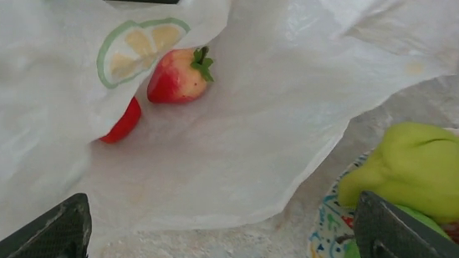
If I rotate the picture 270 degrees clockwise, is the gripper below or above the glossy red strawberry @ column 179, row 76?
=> above
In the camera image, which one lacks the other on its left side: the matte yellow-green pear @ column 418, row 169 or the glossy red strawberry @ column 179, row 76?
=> the glossy red strawberry
